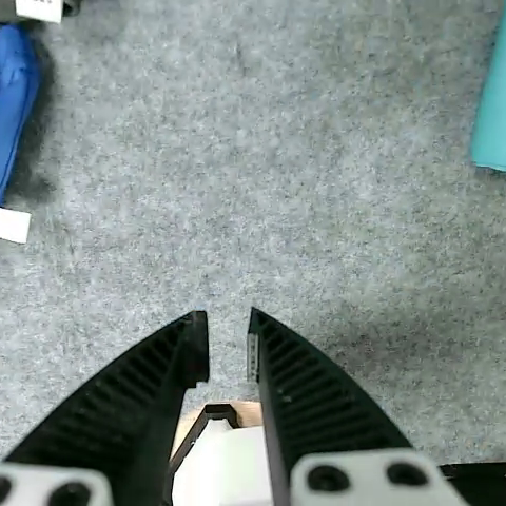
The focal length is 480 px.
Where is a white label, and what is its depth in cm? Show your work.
Pixel: (5, 226)
Endpoints: (2, 238), (8, 208)
Span in the image = sqrt((8 - 2)^2 + (238 - 208)^2) = 31 px
Physical span ≈ 1.3 cm
Depth = focal length * physical span / span in the image = 480 * 1.3 / 31 = 20.1 cm
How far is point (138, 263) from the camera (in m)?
0.228
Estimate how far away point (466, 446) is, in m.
0.265
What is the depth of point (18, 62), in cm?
18.0
